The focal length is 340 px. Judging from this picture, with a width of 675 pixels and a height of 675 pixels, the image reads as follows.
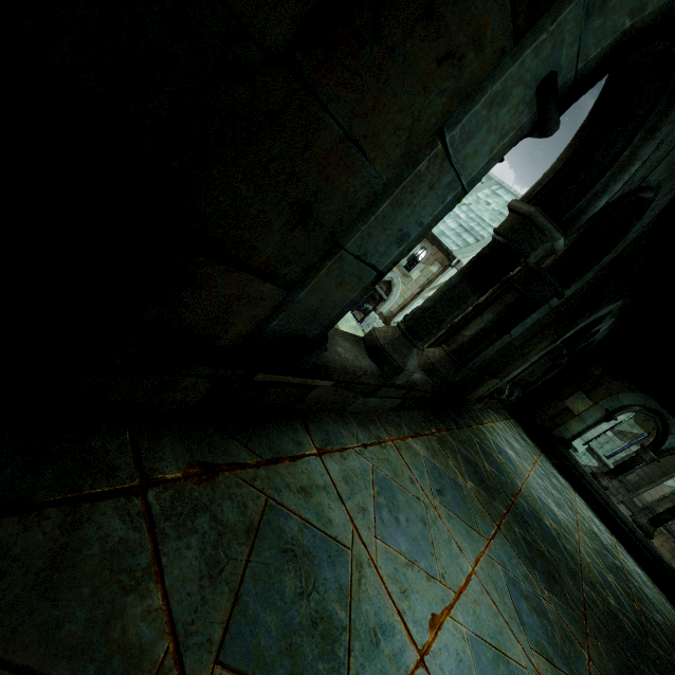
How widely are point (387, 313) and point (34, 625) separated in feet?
73.8

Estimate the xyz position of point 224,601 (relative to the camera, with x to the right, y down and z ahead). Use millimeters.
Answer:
(-313, 735, 944)

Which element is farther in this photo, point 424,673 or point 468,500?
point 468,500

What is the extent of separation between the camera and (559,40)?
83 centimetres

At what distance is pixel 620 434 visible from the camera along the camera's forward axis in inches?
737

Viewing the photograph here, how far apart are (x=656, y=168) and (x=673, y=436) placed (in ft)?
23.7

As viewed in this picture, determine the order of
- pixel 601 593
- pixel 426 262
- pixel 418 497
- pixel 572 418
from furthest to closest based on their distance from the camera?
1. pixel 426 262
2. pixel 572 418
3. pixel 601 593
4. pixel 418 497

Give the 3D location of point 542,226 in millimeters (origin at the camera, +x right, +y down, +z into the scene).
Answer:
(1038, -561, 1714)

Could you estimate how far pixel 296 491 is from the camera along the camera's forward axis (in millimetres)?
1422

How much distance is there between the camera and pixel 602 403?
23.2 ft

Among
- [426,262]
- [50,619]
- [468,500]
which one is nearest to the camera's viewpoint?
[50,619]

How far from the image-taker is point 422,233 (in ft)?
3.76

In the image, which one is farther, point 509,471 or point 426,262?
point 426,262

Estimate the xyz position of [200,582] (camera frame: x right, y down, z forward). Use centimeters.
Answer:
(-38, 67, 93)

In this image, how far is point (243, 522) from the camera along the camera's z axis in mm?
1152

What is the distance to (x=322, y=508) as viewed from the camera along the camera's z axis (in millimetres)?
1459

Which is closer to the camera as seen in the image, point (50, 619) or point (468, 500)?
point (50, 619)

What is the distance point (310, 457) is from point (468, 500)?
168cm

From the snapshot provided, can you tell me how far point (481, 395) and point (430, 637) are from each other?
3536 mm

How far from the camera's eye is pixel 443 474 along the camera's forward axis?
2.66 meters

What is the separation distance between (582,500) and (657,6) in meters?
8.18

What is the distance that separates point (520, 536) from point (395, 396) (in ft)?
5.77

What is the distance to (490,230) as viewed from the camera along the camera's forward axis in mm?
21630
